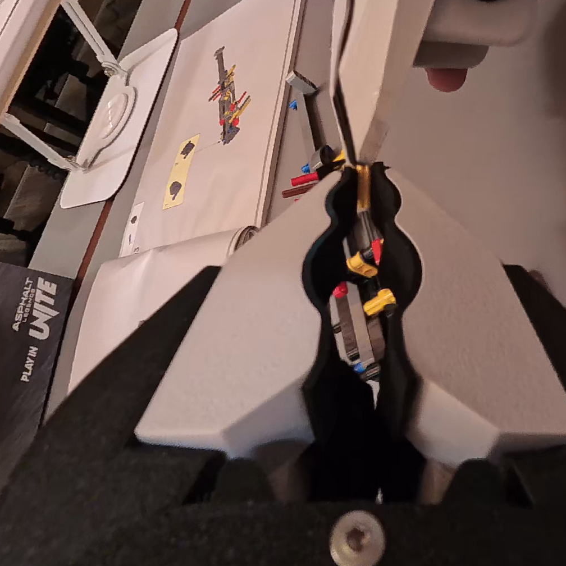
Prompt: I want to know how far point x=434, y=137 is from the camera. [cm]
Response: 22.3

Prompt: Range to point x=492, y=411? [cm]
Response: 6.6

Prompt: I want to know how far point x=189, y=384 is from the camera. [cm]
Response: 7.8

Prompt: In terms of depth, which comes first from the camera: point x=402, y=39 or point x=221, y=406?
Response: point x=221, y=406

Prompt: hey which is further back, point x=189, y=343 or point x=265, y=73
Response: point x=265, y=73

